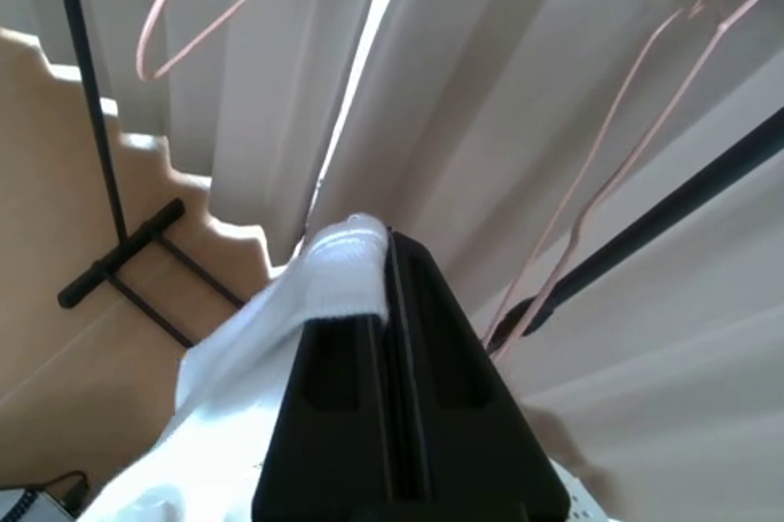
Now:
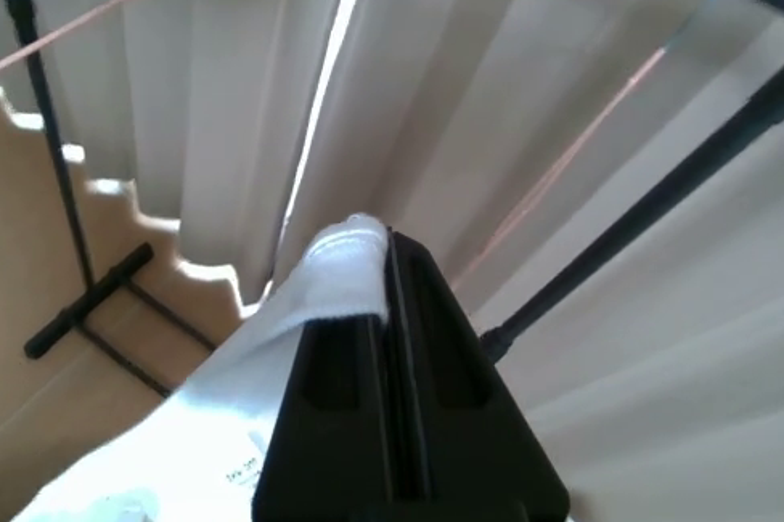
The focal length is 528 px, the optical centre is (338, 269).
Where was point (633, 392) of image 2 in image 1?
[665, 375]
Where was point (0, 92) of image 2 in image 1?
[36, 41]
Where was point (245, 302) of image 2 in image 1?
[273, 263]
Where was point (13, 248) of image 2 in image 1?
[49, 198]
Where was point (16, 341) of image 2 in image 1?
[50, 290]
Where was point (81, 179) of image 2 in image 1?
[115, 132]
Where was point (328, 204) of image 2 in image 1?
[363, 168]
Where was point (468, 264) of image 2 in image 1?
[503, 236]
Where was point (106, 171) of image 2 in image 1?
[140, 125]
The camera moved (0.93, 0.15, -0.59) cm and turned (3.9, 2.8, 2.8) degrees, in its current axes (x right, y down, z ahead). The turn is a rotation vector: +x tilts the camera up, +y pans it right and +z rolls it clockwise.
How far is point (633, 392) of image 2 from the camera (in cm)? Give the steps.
In image 1: (665, 375)
Lens distortion: small
Corrected for the turn = (665, 375) rotated by (-3.9, -2.8, -2.8) degrees = (640, 394)
Disparity in x = 640 - 633 = 7 px, too small to triangulate
Depth by eye ≈ 87.1 cm
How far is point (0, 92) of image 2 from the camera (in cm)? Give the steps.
In image 1: (36, 41)
Lens distortion: small
Corrected for the turn = (36, 41) rotated by (-3.9, -2.8, -2.8) degrees = (-1, 92)
Disparity in x = -1 - 0 = -1 px, too small to triangulate
Depth by eye ≈ 157.4 cm
